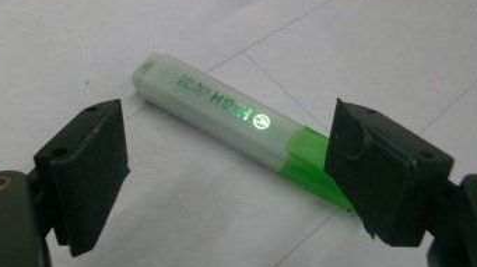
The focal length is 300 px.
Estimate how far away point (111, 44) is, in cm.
17.4
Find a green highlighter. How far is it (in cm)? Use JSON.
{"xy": [234, 118], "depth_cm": 13.8}
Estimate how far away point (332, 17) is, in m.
0.187
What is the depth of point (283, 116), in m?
0.141
